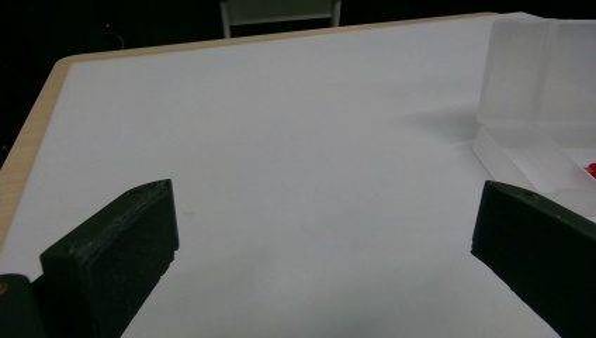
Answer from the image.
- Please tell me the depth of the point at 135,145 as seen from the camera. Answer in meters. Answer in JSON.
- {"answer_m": 0.249}
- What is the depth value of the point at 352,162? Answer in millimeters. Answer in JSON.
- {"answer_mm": 230}
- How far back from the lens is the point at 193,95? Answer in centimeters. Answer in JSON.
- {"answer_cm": 31.3}
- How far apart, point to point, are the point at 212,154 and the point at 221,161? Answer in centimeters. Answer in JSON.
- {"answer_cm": 1.2}
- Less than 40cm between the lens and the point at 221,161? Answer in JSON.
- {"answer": true}
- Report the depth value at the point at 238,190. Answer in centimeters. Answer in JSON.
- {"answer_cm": 20.8}
